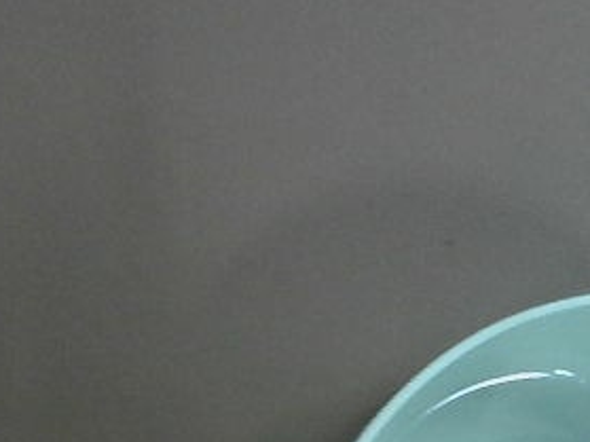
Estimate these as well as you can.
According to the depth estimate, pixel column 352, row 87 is 8 inches from the camera.
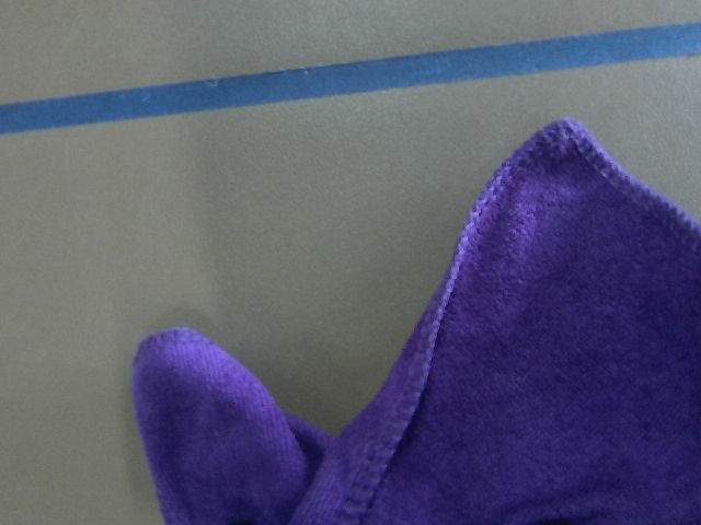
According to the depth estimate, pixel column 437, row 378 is 6 inches from the camera.
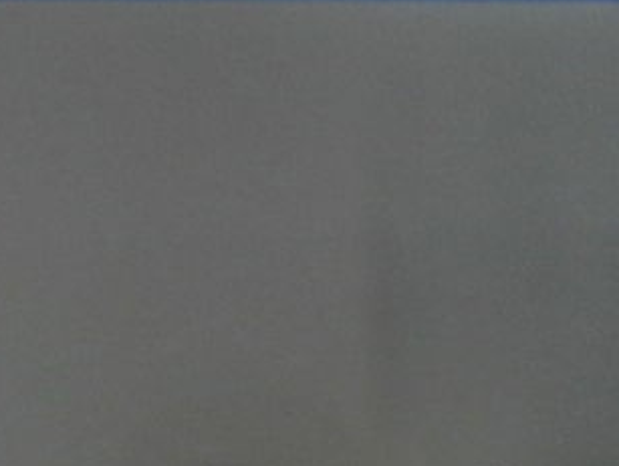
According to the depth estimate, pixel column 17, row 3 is 11 inches from the camera.
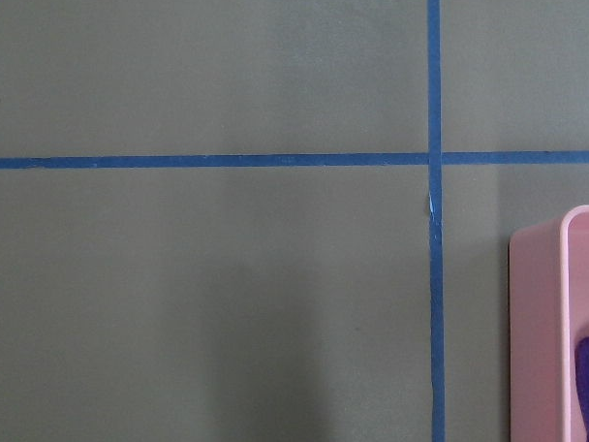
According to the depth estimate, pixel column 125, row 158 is 15 inches from the camera.
